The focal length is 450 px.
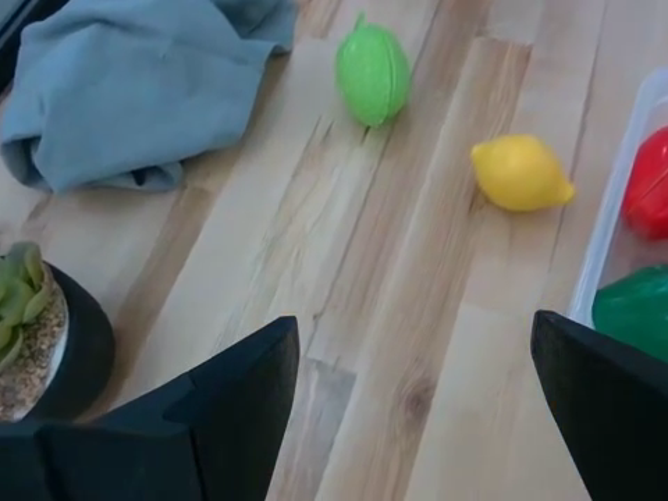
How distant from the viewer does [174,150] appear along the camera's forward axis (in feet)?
0.967

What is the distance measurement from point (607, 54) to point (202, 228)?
306 mm

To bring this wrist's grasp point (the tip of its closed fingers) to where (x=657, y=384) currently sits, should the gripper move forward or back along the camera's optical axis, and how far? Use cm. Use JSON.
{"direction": "back", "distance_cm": 4.5}

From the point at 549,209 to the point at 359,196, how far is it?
4.68 inches

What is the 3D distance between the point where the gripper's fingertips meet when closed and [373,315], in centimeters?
15.6

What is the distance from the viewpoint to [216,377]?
2.93 inches

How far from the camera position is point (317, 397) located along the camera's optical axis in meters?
0.251

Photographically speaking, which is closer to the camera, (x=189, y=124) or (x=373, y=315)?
(x=373, y=315)

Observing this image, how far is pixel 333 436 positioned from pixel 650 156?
225mm

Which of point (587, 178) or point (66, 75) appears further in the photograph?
point (66, 75)

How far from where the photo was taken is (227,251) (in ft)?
0.975

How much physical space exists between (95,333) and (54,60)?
0.624 ft

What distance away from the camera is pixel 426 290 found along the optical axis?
26.3 cm

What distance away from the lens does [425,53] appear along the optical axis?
1.090 feet

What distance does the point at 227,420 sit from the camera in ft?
0.229

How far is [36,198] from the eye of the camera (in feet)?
1.123

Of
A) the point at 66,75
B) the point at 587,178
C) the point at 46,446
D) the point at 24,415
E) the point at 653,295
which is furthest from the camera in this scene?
the point at 66,75

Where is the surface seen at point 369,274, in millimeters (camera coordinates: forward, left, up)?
(273, -22, -15)

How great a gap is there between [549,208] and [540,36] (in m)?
0.142

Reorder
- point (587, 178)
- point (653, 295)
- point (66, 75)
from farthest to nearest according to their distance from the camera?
point (66, 75), point (587, 178), point (653, 295)

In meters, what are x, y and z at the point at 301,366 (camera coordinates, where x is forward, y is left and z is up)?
(0.259, 0.018, -0.066)

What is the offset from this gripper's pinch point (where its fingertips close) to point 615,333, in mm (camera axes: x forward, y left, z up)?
(95, -115, -19)

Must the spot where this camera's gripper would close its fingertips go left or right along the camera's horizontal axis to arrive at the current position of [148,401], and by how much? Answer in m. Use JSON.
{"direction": "left", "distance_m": 0.046}

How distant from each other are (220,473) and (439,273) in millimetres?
214

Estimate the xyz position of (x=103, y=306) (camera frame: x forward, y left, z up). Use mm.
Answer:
(298, 145, -36)

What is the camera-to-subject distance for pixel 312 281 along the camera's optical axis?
0.278 m

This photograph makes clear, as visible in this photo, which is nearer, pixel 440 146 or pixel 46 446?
pixel 46 446
